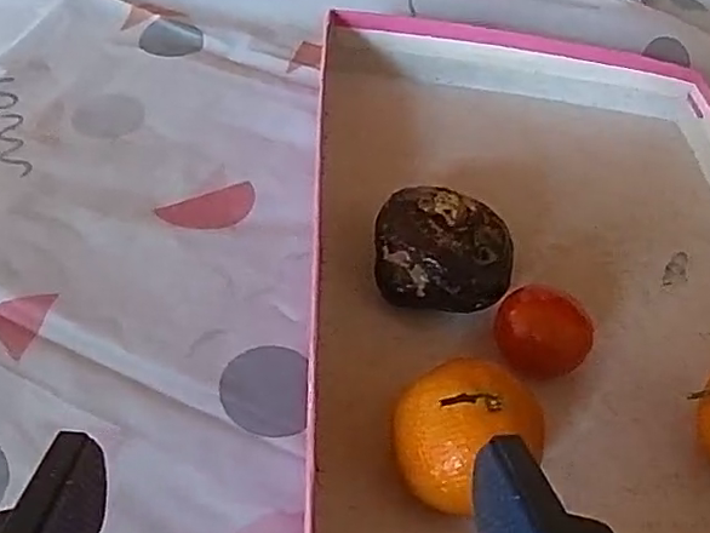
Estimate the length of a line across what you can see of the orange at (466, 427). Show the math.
Physical span ≈ 3.8 cm
Edges: (404, 479), (521, 383)
Span in pixels = √((521 - 404)² + (479 - 383)²) = 151 px
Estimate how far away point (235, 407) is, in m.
0.210
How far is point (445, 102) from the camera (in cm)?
32.2
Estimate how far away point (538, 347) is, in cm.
21.1
